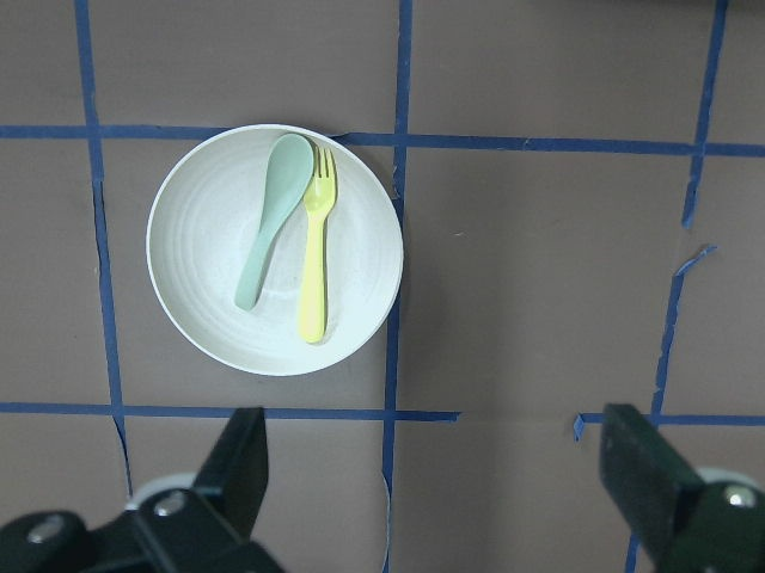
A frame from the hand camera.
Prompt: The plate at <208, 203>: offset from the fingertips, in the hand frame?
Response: 16.5 cm to the left, 4.2 cm up and 29.9 cm forward from the fingertips.

